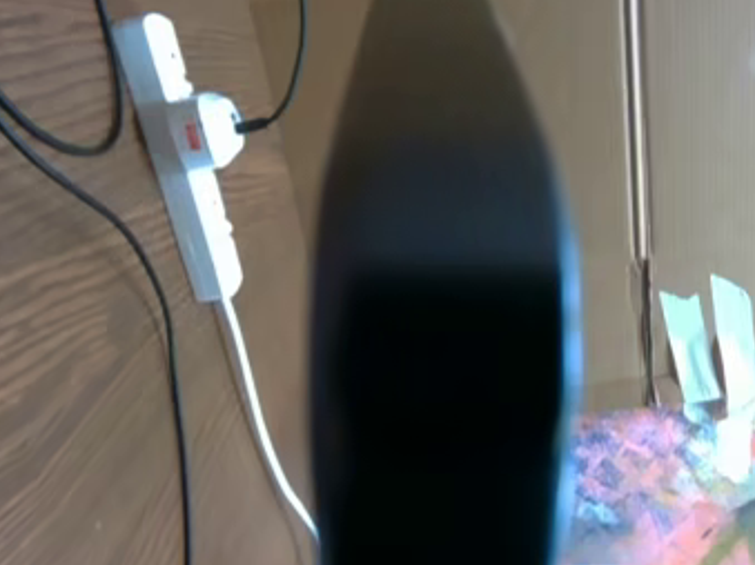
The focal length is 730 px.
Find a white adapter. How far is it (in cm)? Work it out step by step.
Pixel: (188, 119)
Endpoints: (155, 166), (242, 138)
Size in the image = sqrt((242 - 155)^2 + (166 - 138)^2) = 91 px
Physical size: about 6.5 cm
Distance from the camera = focal length * physical size / size in the image = 730 * 6.5 / 91 = 52.1 cm
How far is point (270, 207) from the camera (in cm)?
81.5
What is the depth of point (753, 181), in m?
0.925
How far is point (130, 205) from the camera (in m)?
0.480
